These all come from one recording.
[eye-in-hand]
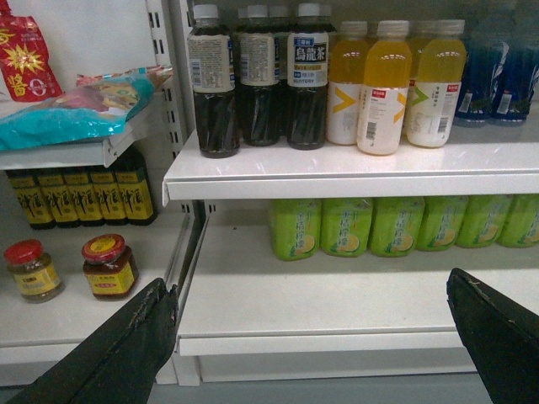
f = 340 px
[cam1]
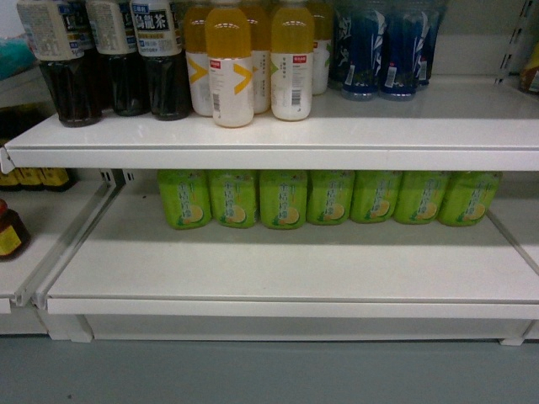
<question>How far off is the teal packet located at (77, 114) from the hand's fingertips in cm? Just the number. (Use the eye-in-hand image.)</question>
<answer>44.0</answer>
